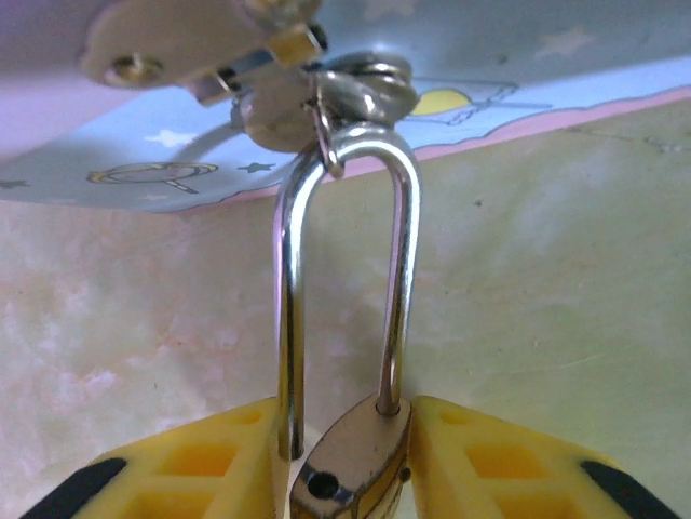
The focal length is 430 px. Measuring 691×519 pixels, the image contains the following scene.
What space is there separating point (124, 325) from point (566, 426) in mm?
131

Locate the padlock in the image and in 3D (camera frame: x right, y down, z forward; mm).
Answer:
[351,470], at (1, 36, 71)

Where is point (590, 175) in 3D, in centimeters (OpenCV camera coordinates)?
(4.5, -1.5, 7.7)

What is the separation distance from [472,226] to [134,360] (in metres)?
0.116

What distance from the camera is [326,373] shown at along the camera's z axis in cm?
10.5

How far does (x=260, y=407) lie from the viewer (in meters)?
0.084

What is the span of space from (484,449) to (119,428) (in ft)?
0.417

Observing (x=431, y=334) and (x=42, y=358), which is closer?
(x=431, y=334)

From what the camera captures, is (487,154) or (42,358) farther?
(42,358)

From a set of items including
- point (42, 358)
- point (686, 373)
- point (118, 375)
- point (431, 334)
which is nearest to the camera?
point (686, 373)

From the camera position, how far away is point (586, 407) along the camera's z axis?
0.079m

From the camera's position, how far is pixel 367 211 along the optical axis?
0.323 feet

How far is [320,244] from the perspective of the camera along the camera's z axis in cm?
10.5

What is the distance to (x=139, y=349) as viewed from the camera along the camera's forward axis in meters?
0.137

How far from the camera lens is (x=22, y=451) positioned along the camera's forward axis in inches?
6.84

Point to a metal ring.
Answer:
(367,81)

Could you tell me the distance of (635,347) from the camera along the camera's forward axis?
7.5 cm

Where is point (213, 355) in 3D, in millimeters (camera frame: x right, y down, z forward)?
(-38, 28, 122)

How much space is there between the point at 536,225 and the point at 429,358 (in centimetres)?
3.5
